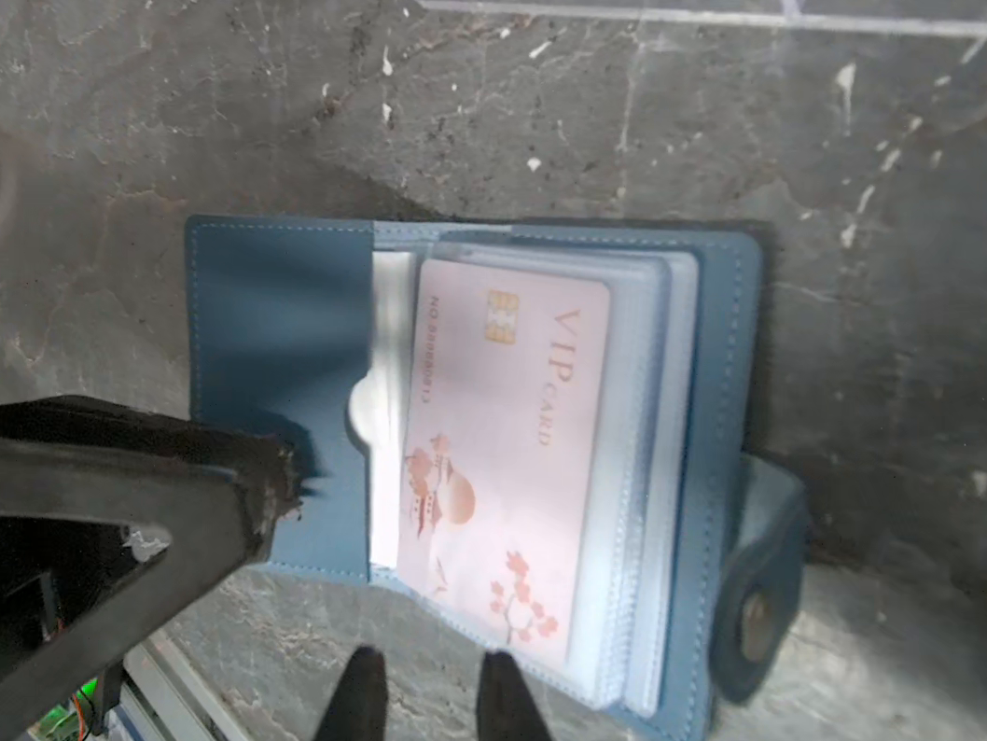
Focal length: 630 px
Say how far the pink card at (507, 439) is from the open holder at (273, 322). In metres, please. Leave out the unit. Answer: 0.077
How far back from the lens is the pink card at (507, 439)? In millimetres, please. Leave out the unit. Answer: 155
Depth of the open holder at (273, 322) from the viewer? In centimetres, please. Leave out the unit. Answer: 18.6
